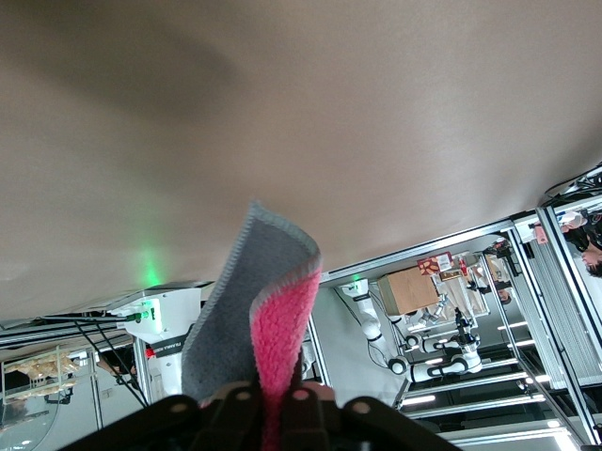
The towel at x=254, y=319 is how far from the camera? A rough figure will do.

Its depth is about 14 cm.

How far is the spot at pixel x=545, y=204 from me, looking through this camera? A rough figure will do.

Roughly 119 cm from the viewpoint.

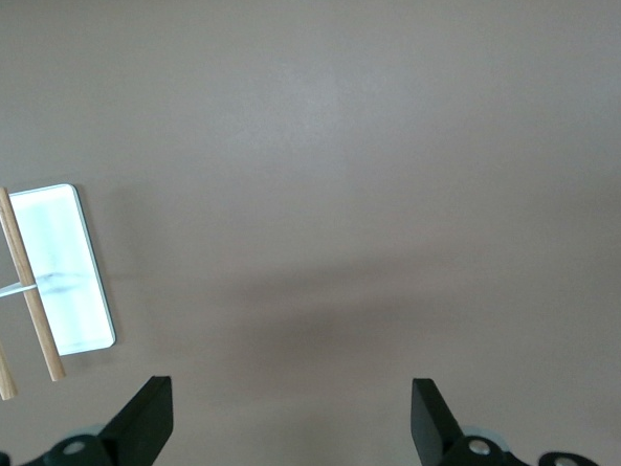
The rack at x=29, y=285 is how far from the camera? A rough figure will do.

Its depth is about 48 cm.

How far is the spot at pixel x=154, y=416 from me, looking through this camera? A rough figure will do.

Roughly 14 cm from the viewpoint.

